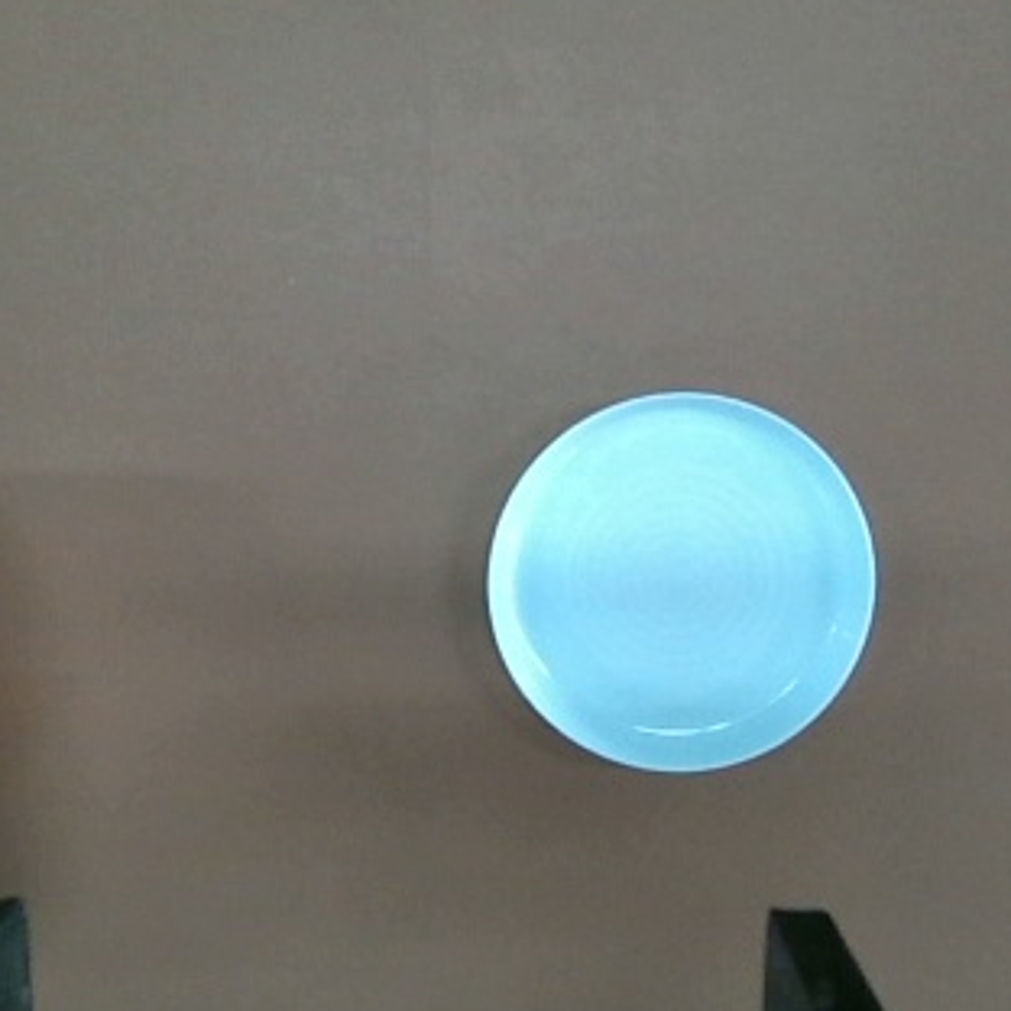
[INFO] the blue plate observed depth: 61.3 centimetres.
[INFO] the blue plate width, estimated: 18.3 centimetres.
